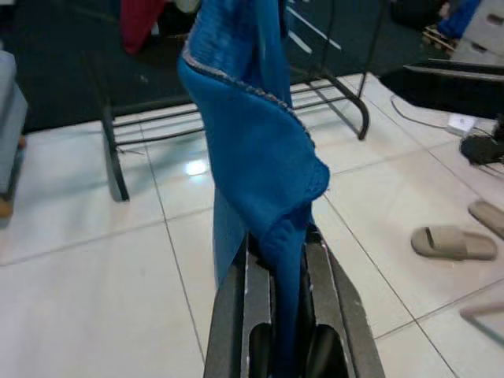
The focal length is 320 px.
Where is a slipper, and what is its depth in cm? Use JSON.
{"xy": [452, 242], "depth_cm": 92.1}
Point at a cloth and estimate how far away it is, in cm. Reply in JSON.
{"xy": [259, 157], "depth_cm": 7.5}
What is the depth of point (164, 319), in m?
0.78
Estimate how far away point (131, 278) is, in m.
0.85
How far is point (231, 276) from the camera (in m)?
0.07
